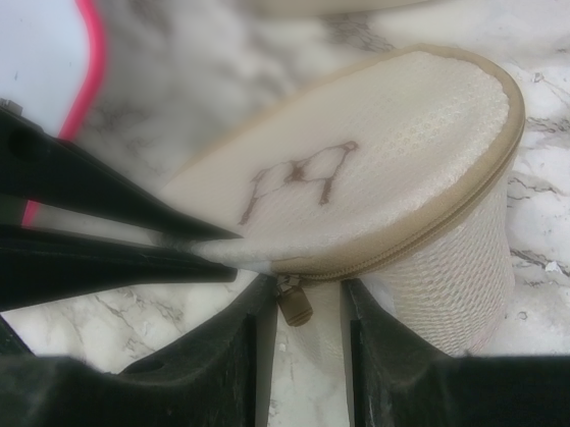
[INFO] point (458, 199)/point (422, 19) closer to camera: point (458, 199)
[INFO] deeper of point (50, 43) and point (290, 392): point (290, 392)
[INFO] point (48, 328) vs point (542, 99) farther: point (48, 328)
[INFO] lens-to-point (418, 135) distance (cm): 16
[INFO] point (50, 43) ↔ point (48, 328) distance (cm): 25
